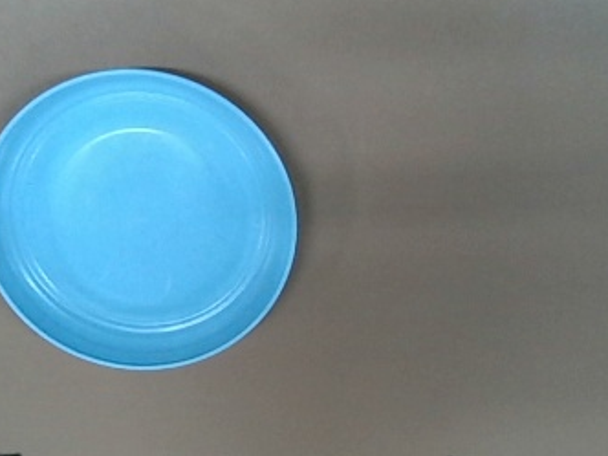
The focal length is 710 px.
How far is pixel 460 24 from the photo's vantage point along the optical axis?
0.443 m

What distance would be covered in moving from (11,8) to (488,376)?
1.341 feet

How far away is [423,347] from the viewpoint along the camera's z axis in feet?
1.692

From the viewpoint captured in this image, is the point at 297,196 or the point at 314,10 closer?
the point at 314,10

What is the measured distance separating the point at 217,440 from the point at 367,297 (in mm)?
158

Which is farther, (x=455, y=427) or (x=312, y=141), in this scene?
(x=455, y=427)

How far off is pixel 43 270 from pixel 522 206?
32.5 cm

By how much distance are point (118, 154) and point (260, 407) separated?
21.2 centimetres

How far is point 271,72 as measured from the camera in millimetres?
443

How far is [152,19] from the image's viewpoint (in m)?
0.427

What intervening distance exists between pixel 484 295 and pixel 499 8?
19.5 cm

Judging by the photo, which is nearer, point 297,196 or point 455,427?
point 297,196

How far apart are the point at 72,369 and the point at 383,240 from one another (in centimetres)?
23.8

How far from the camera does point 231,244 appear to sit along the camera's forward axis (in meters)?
0.472

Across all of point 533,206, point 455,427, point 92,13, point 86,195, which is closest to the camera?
point 92,13

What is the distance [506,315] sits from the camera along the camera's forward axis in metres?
0.513

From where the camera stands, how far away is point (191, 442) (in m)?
0.528

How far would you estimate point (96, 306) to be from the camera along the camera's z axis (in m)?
0.478

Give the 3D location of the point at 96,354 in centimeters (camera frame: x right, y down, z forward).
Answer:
(-14.0, 8.5, 47.4)

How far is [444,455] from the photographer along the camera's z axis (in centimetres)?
54.9

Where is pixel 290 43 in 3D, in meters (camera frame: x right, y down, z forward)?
(-0.009, -0.114, 0.438)

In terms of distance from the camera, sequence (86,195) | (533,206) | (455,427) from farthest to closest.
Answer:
(455,427) → (533,206) → (86,195)

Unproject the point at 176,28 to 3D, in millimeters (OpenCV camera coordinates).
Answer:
(-78, -122, 430)
